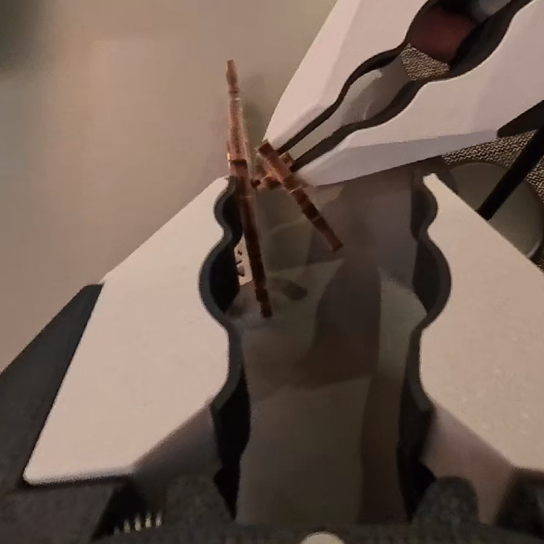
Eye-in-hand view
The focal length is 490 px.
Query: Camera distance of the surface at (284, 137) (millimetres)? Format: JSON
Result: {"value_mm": 132}
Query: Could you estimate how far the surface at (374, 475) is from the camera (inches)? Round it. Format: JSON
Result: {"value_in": 6}
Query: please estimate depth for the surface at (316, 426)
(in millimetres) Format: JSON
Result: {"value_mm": 156}
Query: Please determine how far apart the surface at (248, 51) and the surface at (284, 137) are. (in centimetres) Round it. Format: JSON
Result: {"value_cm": 9}
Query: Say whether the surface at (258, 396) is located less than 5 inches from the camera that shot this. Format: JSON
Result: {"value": false}
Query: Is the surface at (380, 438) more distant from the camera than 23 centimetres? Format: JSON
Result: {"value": false}
